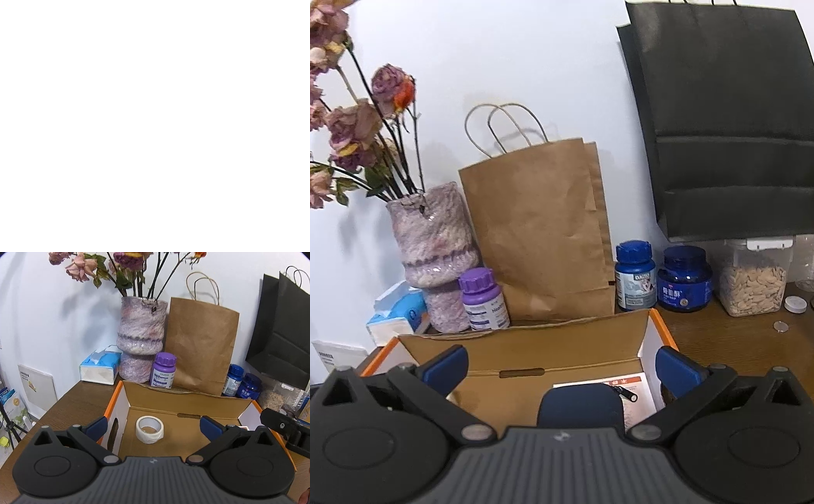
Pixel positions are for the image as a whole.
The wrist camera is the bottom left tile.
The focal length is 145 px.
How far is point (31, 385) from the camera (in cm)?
72.8
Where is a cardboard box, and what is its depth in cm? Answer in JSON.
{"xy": [186, 399], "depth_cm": 31.2}
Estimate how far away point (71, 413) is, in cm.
28.0
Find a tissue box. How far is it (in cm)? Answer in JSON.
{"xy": [99, 370], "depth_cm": 37.6}
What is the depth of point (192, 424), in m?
0.309
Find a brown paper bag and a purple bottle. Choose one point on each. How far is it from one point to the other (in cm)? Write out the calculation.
Brown paper bag: pixel (199, 345), depth ~ 37.8 cm
Purple bottle: pixel (164, 370), depth ~ 37.6 cm
Gap across the image ~ 12.1 cm
Depth gap = 37.8 - 37.6 = 0.2 cm
Total distance = sqrt(gap across the image**2 + depth gap**2) = sqrt(12.1**2 + 0.2**2) = 12.1 cm
